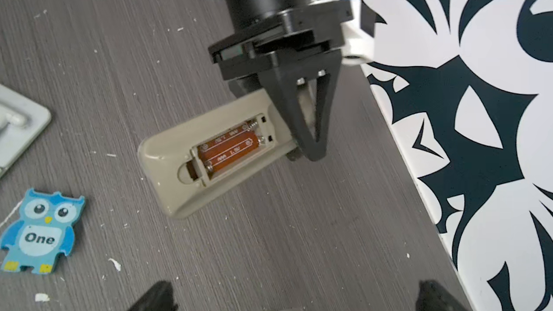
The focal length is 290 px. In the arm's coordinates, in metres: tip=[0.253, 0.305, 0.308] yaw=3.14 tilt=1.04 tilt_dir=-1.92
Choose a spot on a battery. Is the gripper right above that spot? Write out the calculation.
Battery: pixel (236, 143)
Spot straight below the gripper: (158, 294)
Offset right in the picture ≈ 0.001 m
Offset up in the picture ≈ 0.081 m
Picture right, in the arm's axes = (cos(yaw), sin(yaw)) = (cos(3.14), sin(3.14)) = (-1.000, 0.002)
Picture up, in the arm's axes = (-sin(yaw), cos(yaw)) = (-0.002, -1.000)
Move = offset right × picture right + offset up × picture up = 0.001 × (-1.000, 0.002) + 0.081 × (-0.002, -1.000) = (-0.001, -0.081) m
Target = tip + move = (0.253, 0.305) + (-0.001, -0.081) = (0.252, 0.224) m
Distance to move = √((-0.001)² + (-0.081)²) = 0.081 m
Lined up (within 0.02 m)? 0.081 ≥ 0.02, so no
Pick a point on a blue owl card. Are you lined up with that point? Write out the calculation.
Blue owl card: pixel (38, 238)
Spot straight below the gripper: (158, 294)
Offset right in the picture ≈ -0.116 m
Offset up in the picture ≈ 0.045 m
Picture right, in the arm's axes = (cos(yaw), sin(yaw)) = (cos(3.14), sin(3.14)) = (-1.000, 0.002)
Picture up, in the arm's axes = (-sin(yaw), cos(yaw)) = (-0.002, -1.000)
Move = offset right × picture right + offset up × picture up = -0.116 × (-1.000, 0.002) + 0.045 × (-0.002, -1.000) = (0.116, -0.045) m
Target = tip + move = (0.253, 0.305) + (0.116, -0.045) = (0.369, 0.260) m
Distance to move = √(0.116² + (-0.045)²) = 0.124 m
Lined up (within 0.02 m)? 0.124 ≥ 0.02, so no
